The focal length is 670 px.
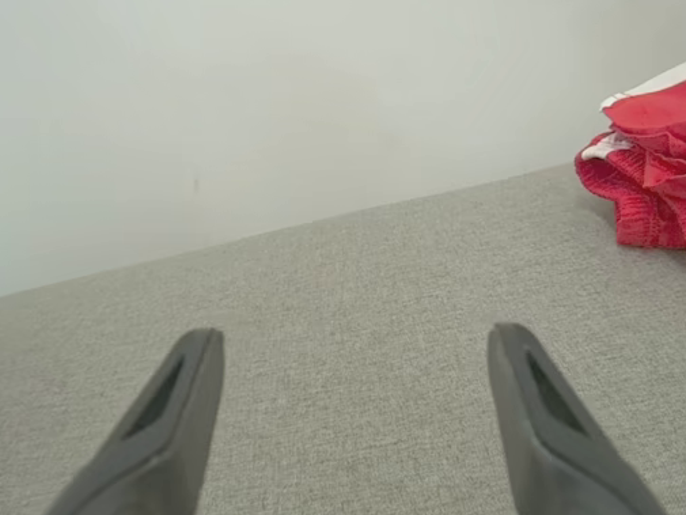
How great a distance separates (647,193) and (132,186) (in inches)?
17.35

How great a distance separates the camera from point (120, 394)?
0.304 metres

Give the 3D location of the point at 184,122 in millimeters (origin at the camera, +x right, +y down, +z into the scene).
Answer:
(-134, -114, 578)

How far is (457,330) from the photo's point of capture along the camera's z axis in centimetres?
29.2

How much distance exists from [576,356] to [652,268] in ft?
0.246

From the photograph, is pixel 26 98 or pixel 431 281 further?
pixel 26 98

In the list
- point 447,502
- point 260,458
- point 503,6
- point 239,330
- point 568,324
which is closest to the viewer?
point 447,502

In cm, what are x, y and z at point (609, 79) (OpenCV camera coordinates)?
(22.8, -15.2, 56.4)

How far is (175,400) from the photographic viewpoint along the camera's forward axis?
0.298 feet

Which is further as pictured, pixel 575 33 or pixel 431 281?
pixel 575 33

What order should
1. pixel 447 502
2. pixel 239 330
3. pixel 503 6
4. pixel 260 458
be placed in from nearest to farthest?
pixel 447 502
pixel 260 458
pixel 239 330
pixel 503 6

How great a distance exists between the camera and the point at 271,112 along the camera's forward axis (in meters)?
0.576

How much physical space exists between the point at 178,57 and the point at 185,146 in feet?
0.243

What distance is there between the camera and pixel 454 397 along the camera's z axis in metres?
0.255

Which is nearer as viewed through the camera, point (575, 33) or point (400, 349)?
point (400, 349)

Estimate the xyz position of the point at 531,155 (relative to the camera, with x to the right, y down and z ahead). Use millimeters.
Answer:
(169, -91, 592)

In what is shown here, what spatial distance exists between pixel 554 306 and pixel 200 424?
0.229 metres

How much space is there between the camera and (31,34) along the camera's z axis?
0.547 m

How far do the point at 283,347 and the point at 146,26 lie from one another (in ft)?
1.151

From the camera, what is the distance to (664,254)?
1.015 ft

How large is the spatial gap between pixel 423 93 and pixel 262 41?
0.455 feet

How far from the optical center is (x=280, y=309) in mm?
342

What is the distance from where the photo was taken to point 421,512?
0.702ft
